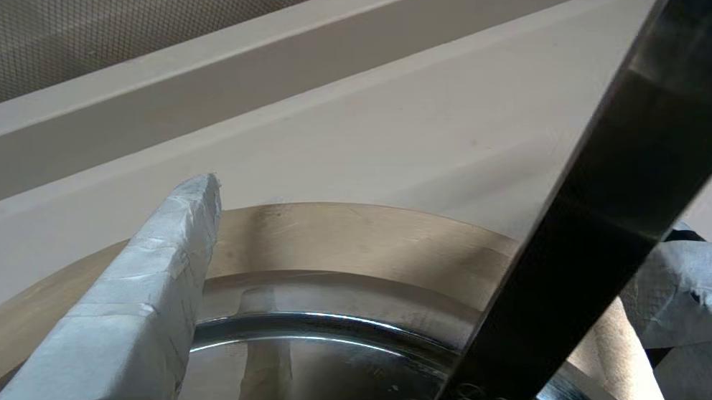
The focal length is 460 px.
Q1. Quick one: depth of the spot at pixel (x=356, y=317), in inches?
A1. 5.1

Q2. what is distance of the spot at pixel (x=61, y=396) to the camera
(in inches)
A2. 2.5

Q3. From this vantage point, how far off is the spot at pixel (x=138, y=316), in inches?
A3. 3.0

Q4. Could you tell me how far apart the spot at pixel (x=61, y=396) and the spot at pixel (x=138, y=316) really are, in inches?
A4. 0.6

